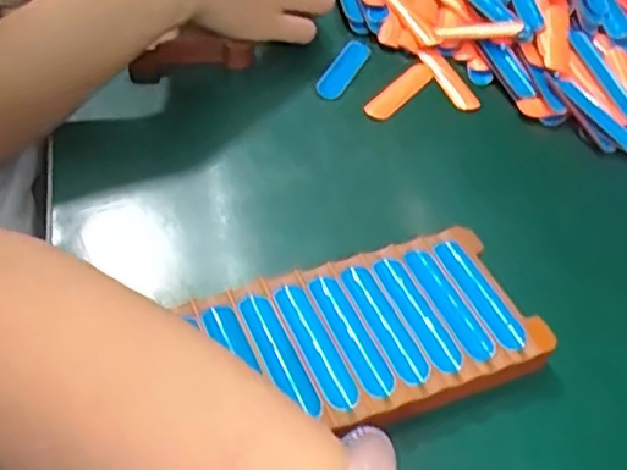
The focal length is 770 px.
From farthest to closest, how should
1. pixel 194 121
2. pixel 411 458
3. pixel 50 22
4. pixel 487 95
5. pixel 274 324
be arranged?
1. pixel 487 95
2. pixel 194 121
3. pixel 50 22
4. pixel 274 324
5. pixel 411 458

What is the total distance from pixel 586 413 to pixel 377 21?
29.3 centimetres

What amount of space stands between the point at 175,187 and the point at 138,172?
2.3 cm

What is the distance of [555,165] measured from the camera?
0.43 m

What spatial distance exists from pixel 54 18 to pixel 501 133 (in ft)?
0.82

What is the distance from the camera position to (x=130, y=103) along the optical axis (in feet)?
1.34

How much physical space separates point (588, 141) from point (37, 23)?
0.30 m

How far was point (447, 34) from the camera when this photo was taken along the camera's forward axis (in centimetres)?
49.7

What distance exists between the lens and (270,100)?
0.45 meters

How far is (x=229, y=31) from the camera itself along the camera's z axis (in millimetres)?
438

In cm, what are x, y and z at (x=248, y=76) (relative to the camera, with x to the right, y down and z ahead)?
(-3.9, -9.5, 45.7)

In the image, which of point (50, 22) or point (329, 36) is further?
point (329, 36)

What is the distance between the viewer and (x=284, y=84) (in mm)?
456

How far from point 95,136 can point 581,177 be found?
263 millimetres

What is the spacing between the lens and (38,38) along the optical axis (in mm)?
377

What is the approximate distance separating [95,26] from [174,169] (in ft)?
0.27

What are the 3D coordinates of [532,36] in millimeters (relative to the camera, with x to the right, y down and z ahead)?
(138, -126, 485)

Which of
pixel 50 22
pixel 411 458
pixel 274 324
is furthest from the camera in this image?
pixel 50 22

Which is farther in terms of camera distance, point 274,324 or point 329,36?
point 329,36

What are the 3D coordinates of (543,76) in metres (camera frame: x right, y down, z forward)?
(0.140, -0.097, 0.467)

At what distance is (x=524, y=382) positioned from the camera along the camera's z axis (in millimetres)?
322

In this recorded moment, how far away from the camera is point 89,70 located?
0.42 metres

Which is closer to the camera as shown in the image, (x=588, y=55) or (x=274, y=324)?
(x=274, y=324)
